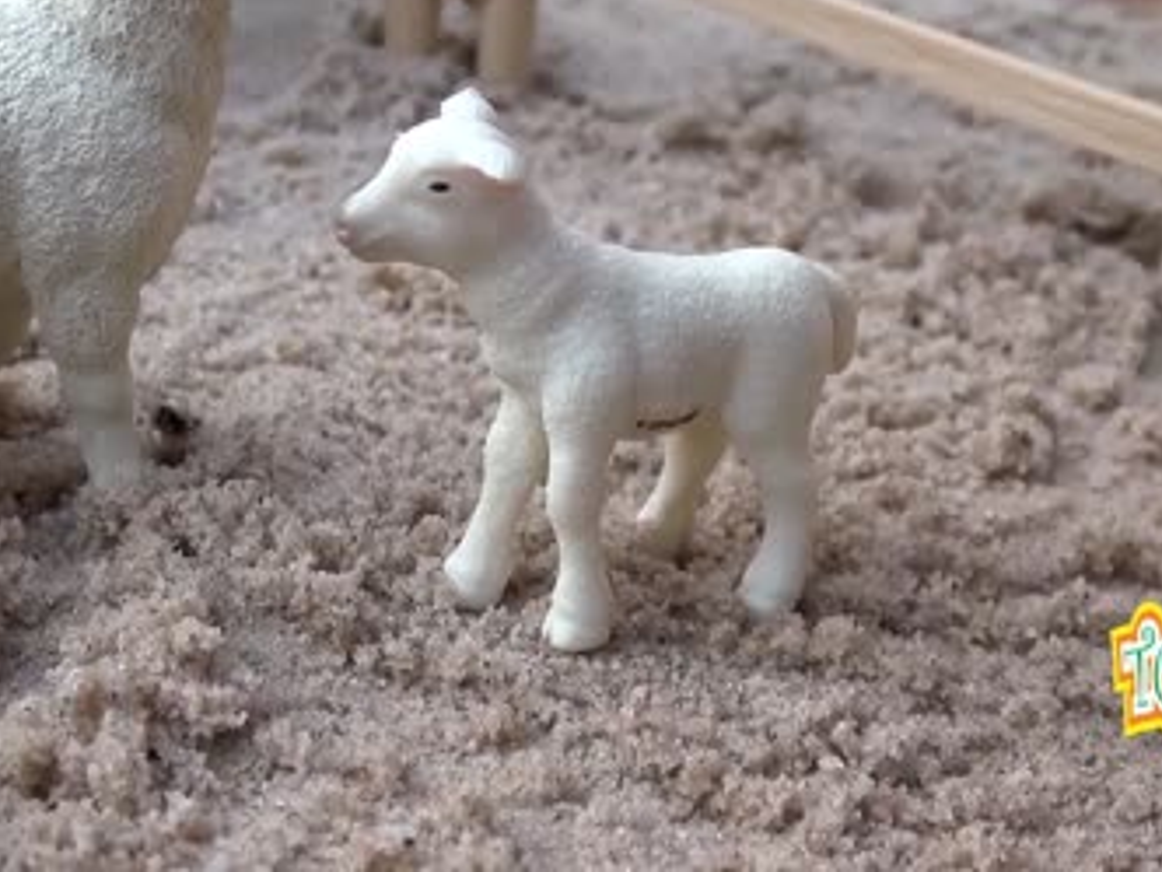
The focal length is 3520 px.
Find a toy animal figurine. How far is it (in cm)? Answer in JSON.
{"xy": [610, 365], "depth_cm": 29.8}
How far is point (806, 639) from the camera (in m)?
0.310
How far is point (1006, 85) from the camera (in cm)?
39.5
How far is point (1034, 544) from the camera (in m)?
0.338
